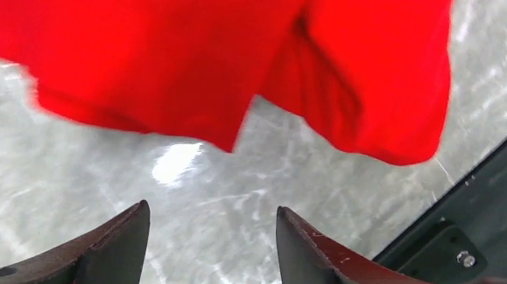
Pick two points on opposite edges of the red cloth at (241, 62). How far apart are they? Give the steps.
Physical span ~ 22.5 cm
Edges: (18, 62), (448, 62)
Span in pixels = 448 - 18 = 430 px
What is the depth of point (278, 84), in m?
0.201
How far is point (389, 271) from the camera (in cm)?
8.1
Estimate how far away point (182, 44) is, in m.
0.153
